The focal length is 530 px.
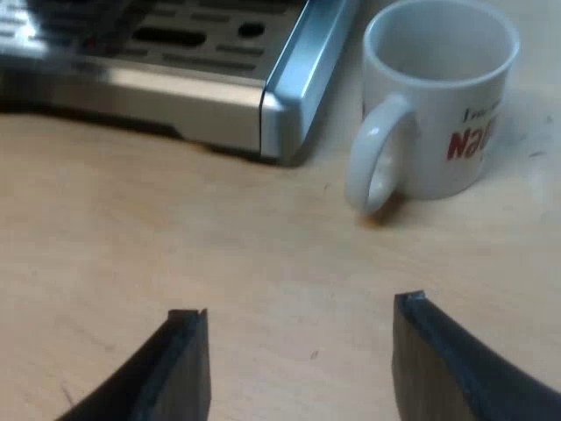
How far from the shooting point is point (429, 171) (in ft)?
1.05

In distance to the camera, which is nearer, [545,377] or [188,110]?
[545,377]

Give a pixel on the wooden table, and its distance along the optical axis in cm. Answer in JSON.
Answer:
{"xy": [175, 228], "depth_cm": 34.7}

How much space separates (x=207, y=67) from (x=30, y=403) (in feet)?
0.74

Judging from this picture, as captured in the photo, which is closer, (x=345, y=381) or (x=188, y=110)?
(x=345, y=381)

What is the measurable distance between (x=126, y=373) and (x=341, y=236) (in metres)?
0.25

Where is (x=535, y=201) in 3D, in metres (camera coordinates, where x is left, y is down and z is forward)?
(-0.155, -0.012, 0.340)

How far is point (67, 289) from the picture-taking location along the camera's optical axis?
0.33m

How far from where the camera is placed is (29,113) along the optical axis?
0.42 m

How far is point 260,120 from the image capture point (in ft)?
1.12

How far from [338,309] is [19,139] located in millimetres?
278

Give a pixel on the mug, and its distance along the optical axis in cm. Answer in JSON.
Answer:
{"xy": [438, 114], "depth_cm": 28.5}

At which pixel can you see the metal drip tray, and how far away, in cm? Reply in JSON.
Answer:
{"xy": [289, 96], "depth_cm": 33.8}

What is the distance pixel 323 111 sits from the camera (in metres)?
0.40

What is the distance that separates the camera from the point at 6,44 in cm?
38.8

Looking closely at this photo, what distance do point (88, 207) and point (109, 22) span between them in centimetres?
14.0

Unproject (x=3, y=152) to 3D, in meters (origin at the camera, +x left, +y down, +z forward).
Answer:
(0.212, -0.051, 0.401)

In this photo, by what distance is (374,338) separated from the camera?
0.29 m

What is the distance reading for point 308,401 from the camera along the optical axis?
0.27 meters

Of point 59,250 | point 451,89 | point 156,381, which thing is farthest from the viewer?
point 59,250
